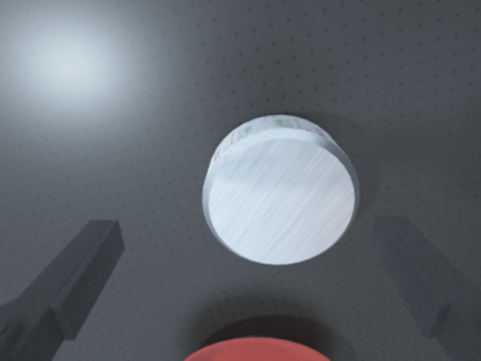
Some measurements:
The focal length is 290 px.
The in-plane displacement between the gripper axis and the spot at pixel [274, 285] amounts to 2.4 cm right and 11.4 cm down.
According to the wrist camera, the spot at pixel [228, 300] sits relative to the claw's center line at 13.1 cm down.
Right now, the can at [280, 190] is 5.8 cm from the gripper tips.
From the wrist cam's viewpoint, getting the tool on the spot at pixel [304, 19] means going up.
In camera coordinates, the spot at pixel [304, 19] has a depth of 14.8 cm.
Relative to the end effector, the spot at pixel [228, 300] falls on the left.
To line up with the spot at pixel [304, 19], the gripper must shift right.
